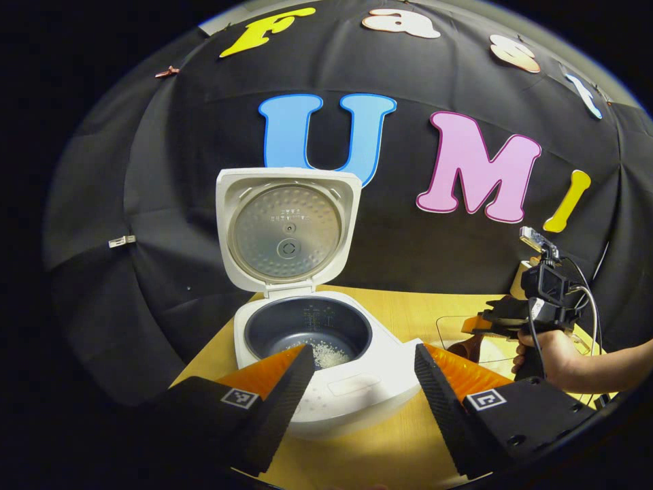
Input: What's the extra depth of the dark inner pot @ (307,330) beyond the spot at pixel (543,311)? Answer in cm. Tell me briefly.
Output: The dark inner pot @ (307,330) is 30 cm farther back.
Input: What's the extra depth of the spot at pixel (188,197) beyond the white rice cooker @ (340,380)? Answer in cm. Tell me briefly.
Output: The spot at pixel (188,197) is 40 cm farther back.
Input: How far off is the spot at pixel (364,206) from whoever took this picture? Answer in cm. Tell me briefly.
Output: I'd estimate 53 cm.
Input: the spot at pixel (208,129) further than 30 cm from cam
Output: yes
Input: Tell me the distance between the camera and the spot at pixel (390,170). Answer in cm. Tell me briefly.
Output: 47 cm from the camera.
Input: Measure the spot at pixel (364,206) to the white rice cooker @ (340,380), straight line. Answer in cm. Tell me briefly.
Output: ~45 cm
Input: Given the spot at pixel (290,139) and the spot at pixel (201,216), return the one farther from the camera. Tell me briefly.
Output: The more distant is the spot at pixel (201,216).
